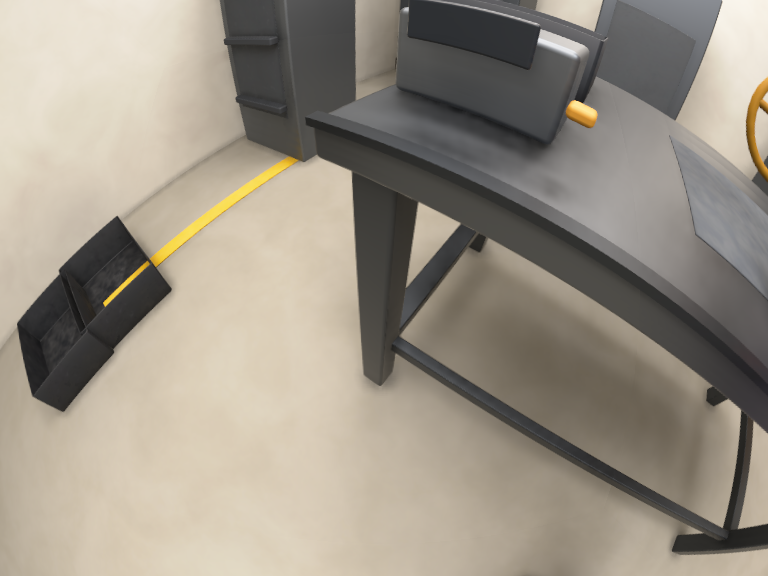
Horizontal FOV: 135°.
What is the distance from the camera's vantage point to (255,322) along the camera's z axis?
3.518ft

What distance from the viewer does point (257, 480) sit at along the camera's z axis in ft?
2.539

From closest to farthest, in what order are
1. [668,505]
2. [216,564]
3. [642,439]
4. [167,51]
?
[668,505] < [216,564] < [642,439] < [167,51]

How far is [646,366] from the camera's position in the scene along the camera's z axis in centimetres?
99.3

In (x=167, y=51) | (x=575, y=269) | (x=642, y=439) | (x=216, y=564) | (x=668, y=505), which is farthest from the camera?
(x=167, y=51)

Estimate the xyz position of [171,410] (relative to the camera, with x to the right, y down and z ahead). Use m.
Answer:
(-0.702, 0.405, 0.864)

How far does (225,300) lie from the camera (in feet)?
3.669

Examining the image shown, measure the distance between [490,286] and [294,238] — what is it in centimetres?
80.8

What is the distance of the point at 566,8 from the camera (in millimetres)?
1431

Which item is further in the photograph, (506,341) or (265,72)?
(265,72)

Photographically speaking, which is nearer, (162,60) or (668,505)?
(668,505)

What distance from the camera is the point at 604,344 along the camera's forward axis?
105.4 centimetres

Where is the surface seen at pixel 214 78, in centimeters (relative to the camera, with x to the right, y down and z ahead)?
(-96.3, -119.0, 140.7)

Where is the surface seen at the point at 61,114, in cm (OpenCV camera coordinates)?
(-145.6, -78.4, 79.1)

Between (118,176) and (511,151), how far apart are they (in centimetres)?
185.3

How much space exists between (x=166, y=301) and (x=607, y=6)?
2555mm

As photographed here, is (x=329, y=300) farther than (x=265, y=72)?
No

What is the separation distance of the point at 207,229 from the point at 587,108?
149.1 cm

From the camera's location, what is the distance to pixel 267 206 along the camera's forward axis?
141.7cm

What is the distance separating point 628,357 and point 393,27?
3.029 metres

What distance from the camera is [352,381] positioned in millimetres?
970

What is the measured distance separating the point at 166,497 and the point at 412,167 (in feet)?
3.632

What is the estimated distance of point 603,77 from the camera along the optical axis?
1261 mm
